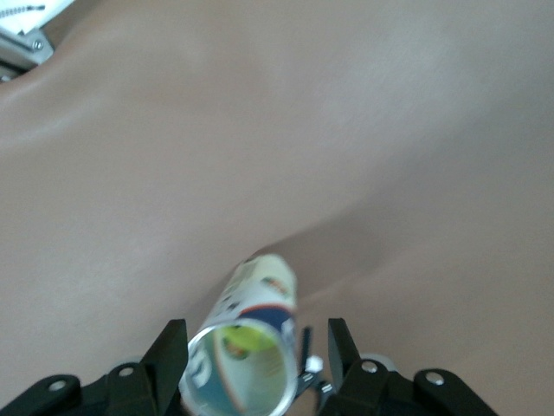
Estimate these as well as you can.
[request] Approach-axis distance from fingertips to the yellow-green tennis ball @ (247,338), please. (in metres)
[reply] around 0.09 metres
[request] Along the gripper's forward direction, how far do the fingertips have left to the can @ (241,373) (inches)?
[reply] around 3 inches
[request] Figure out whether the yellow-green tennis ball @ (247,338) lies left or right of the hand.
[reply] left
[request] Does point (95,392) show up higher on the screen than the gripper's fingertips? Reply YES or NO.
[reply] NO
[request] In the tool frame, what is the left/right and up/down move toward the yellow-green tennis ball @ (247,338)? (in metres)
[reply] 0.01 metres to the left, 0.05 metres down
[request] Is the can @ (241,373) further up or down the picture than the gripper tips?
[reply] down
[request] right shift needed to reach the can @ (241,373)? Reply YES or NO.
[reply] NO
